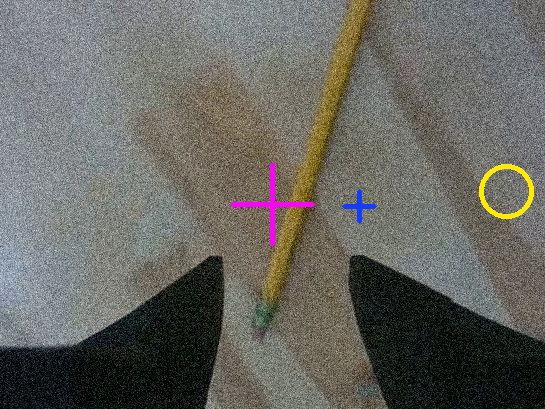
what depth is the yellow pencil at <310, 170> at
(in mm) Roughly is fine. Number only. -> 140
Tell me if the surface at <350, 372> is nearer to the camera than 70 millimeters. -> no
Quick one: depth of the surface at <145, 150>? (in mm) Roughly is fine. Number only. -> 138
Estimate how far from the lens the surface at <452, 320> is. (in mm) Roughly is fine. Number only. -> 68
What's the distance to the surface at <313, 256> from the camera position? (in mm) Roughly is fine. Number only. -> 150
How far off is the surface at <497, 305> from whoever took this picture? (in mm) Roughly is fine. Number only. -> 157
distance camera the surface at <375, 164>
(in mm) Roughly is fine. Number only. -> 141
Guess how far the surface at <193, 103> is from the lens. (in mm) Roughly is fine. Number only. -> 134
